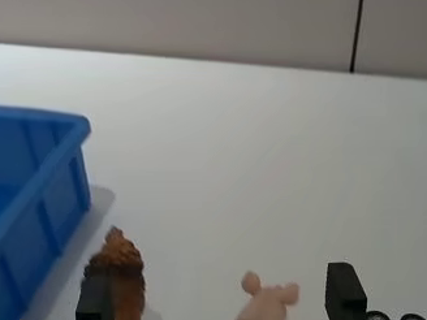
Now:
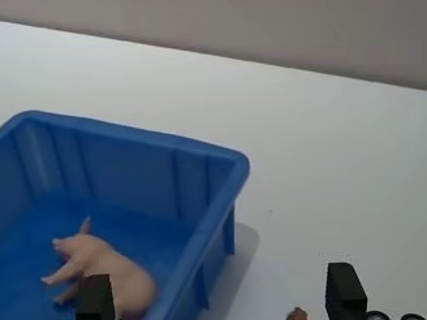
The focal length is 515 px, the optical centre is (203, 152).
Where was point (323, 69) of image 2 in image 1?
[186, 55]
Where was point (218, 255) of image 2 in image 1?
[69, 208]
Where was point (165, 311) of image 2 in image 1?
out of view
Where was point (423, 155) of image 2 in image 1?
[265, 117]
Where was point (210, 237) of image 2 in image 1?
[46, 183]
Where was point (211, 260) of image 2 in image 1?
[60, 211]
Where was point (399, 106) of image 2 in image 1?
[249, 79]
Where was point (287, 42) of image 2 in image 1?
[150, 32]
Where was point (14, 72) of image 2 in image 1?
out of view
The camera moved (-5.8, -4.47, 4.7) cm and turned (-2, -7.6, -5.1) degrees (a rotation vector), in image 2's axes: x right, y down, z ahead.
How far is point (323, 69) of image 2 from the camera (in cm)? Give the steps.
Same point in image 1: (186, 55)
Lens distortion: small
Corrected for the turn = (186, 55) rotated by (2, 7.6, 5.1) degrees = (264, 38)
Parallax in x = 264 - 323 = -59 px
Pixels from centre = 264 - 203 = 61 px
Depth = (focal length * move right - pixels from centre * move ahead) / parallax = (515 * (-5.8) - 61 * 4.7) / (-59) = (-2987 - 286.7) / (-59) = -3273.7 / (-59) = 55.5 cm
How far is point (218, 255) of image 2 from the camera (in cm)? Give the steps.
Same point in image 1: (69, 208)
Lens distortion: small
Corrected for the turn = (69, 208) rotated by (2, 7.6, 5.1) degrees = (137, 180)
Parallax in x = 137 - 218 = -81 px
Pixels from centre = 137 - 203 = -66 px
Depth = (focal length * move right - pixels from centre * move ahead) / parallax = (515 * (-5.8) - (-66) * 4.7) / (-81) = (-2987 - (-310.2)) / (-81) = -2676.8 / (-81) = 33.0 cm
